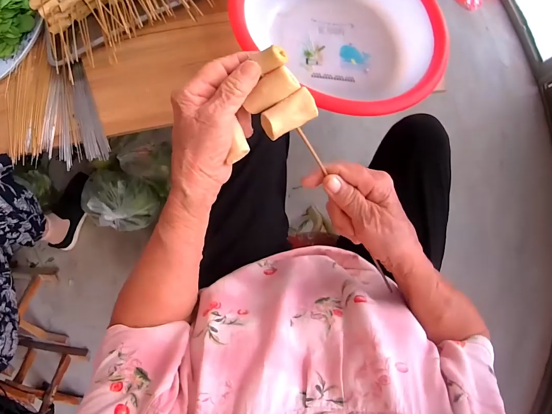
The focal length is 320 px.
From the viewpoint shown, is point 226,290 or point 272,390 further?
point 226,290

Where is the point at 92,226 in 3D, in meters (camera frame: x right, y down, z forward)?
(-0.523, 0.067, 0.805)

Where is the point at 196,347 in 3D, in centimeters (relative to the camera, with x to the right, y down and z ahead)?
(-6.9, 13.6, 27.4)

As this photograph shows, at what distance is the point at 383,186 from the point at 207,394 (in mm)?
226

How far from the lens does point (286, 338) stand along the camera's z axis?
0.270 meters

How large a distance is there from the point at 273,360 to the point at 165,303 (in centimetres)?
12.5

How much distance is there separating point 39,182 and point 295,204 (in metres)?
0.773

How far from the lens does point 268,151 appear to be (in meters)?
0.437

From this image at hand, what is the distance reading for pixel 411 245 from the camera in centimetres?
28.2

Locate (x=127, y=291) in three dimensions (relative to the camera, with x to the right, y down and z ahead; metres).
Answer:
(-0.150, 0.092, 0.295)

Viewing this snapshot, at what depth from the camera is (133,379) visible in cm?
22.1

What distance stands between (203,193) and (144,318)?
147 mm

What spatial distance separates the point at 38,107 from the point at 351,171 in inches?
25.87

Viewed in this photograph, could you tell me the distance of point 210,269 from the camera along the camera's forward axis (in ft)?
1.199

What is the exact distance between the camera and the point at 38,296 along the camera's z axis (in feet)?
2.492

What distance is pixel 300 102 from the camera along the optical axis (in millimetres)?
261

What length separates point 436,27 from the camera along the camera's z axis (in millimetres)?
426

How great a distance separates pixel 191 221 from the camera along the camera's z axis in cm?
27.6

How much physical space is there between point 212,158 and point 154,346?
18.2 centimetres
